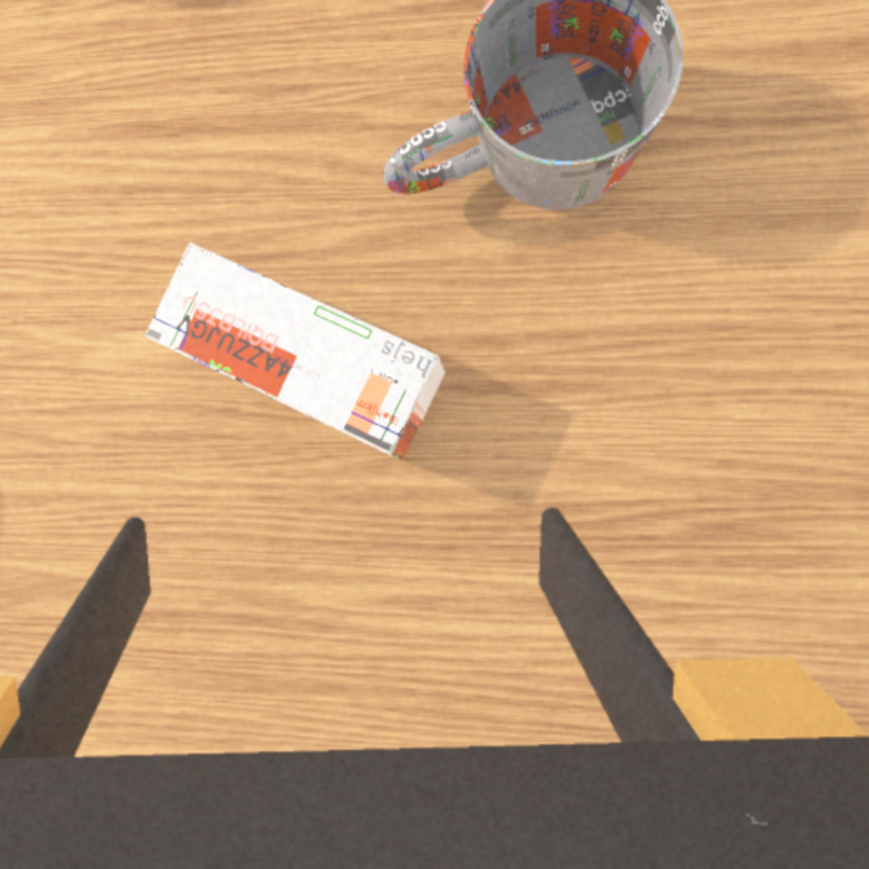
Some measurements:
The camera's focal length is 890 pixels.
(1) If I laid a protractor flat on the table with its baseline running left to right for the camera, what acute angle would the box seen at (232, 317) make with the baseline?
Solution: 26°
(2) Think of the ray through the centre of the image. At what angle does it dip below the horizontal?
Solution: 84°
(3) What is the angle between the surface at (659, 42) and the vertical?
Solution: 4°
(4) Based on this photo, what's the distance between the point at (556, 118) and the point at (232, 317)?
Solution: 17.2 centimetres
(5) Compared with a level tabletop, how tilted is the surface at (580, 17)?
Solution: 85°
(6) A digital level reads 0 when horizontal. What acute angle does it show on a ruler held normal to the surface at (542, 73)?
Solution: 89°
